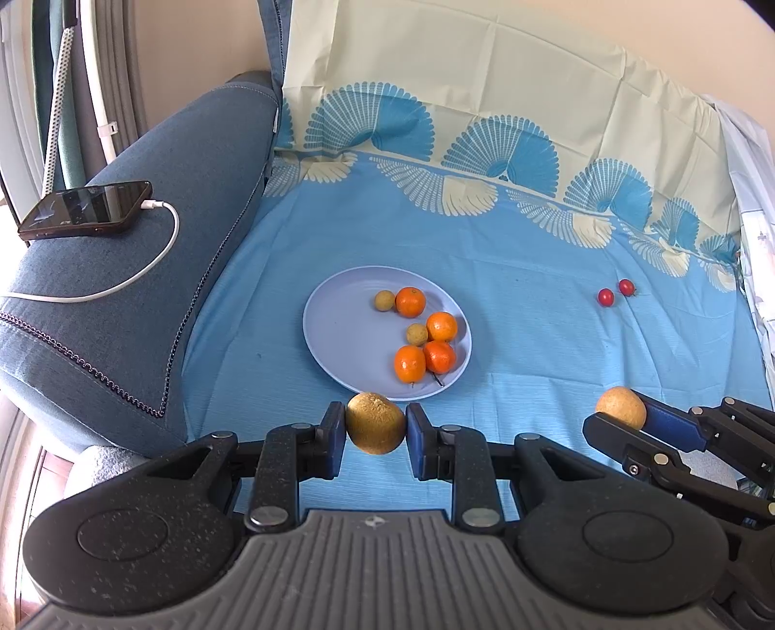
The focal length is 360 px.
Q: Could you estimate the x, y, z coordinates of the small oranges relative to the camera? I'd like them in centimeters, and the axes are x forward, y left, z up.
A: [42.7, -3.9, 2.8]
